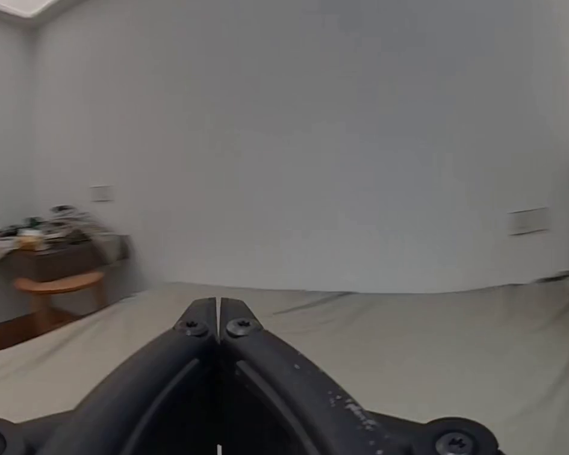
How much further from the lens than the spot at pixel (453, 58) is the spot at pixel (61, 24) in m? 0.69 m
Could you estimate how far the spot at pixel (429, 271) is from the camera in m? 1.37 m
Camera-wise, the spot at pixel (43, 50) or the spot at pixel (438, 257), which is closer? the spot at pixel (438, 257)
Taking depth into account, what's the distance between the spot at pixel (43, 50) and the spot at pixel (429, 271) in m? 3.00 m
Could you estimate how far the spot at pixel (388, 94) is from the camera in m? 1.30 m
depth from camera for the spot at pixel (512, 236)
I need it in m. 1.23 m
